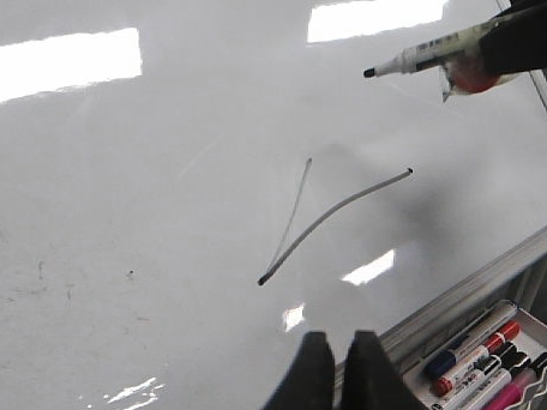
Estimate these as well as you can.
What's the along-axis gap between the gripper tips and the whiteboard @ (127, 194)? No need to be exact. 17 centimetres.
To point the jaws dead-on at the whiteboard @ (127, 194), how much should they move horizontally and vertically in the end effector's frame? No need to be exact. It's 10 centimetres left and 2 centimetres down in the gripper's frame.
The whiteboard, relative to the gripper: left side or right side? I'd say left.
